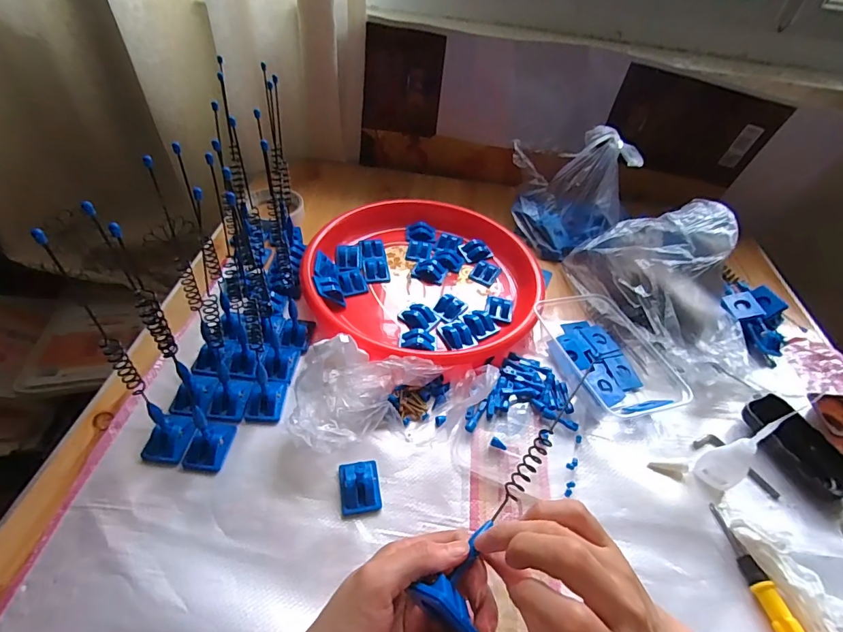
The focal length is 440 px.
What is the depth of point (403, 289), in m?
0.555
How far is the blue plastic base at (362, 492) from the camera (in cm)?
38.4
